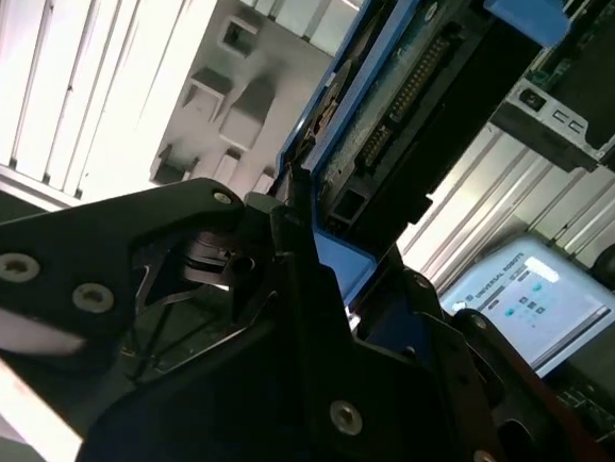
### Which sits in front relative to the camera, pixel [543, 150] or pixel [215, 411]?
pixel [215, 411]

### Please report the distance between the lens and pixel [512, 26]. (in m) Digits only.
0.097

### distance camera pixel [18, 390]
(in m) Digits only.
0.060

### Estimate how far pixel [221, 115] lies from pixel [18, 390] in the physical scene. (in m) Digits only.
0.436

